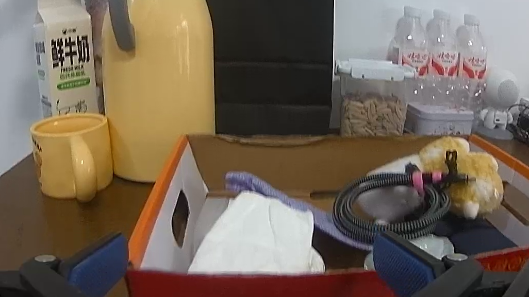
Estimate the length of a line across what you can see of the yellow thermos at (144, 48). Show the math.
True span ~ 13.4 cm
Endpoints: (100, 50), (213, 47)
Span in pixels = sqrt((213 - 100)**2 + (50 - 47)**2) = 113 px
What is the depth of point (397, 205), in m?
0.303
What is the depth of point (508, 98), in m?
0.612
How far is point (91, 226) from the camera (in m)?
0.346
